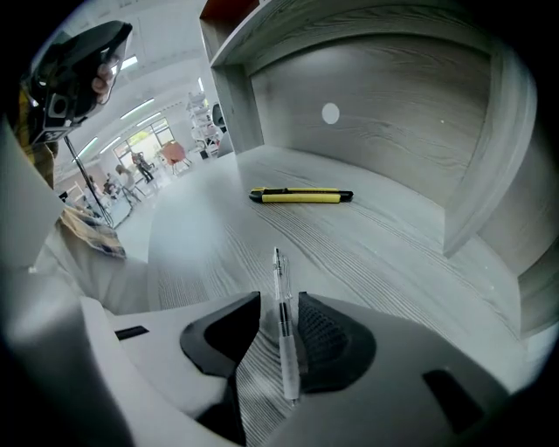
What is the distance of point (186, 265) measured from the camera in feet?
0.484

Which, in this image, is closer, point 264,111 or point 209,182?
point 209,182

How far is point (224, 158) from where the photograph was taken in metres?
0.466

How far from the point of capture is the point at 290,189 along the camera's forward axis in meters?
0.206

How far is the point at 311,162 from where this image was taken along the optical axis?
1.009 ft

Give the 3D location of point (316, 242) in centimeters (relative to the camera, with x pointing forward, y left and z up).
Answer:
(14.8, -4.3, -2.0)

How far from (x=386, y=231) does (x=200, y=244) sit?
9.88 inches

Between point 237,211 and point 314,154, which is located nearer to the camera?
point 237,211

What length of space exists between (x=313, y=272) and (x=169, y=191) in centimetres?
47.4

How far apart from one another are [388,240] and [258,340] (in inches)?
6.83

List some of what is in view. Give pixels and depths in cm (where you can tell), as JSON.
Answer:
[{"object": "table", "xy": [301, 195], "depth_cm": 19.3}, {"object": "clear pen", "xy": [281, 323]}]

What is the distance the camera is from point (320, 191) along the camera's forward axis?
0.637ft

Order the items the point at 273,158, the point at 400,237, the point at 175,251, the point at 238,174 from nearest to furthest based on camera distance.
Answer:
1. the point at 400,237
2. the point at 175,251
3. the point at 238,174
4. the point at 273,158

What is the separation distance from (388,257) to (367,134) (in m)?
0.250

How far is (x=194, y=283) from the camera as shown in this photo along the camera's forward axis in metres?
0.130

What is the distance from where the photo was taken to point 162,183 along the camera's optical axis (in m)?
2.850

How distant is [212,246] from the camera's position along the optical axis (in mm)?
165

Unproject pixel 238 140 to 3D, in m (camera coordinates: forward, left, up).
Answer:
(0.432, 0.155, 0.322)
